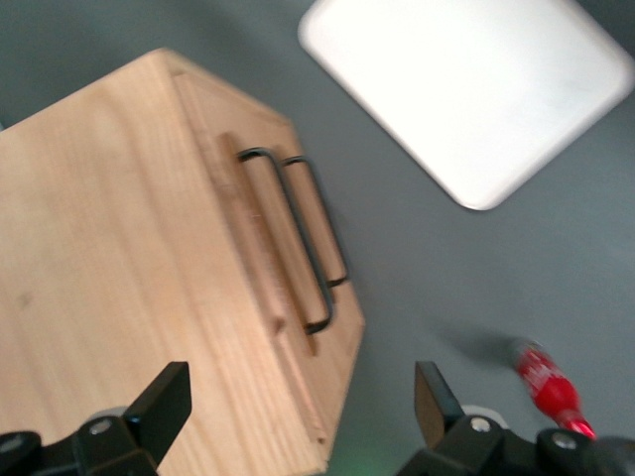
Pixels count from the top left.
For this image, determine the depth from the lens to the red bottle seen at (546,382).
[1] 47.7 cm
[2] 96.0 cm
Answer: 1
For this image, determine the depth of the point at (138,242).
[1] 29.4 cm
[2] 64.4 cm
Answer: 1
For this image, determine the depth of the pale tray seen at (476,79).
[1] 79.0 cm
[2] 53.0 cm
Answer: 2
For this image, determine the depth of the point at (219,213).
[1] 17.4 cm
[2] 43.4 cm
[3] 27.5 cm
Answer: 3
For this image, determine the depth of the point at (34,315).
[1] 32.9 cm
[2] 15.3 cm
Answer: 1
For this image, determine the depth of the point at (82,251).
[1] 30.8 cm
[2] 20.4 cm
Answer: 1
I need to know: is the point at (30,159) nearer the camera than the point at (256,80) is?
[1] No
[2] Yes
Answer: 2
